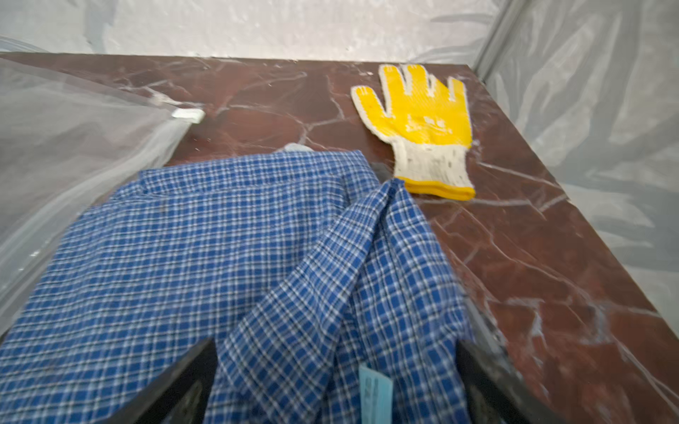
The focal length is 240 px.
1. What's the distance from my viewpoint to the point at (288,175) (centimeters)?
Depth: 19.0 cm.
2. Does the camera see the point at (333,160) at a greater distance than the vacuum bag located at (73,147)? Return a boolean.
false
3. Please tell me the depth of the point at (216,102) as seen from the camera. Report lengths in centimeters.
The point at (216,102) sits about 29.8 cm away.
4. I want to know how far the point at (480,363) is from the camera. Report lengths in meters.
Maybe 0.077 m.
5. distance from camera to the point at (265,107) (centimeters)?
Depth: 29.8 cm.
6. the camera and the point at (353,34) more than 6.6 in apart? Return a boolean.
true
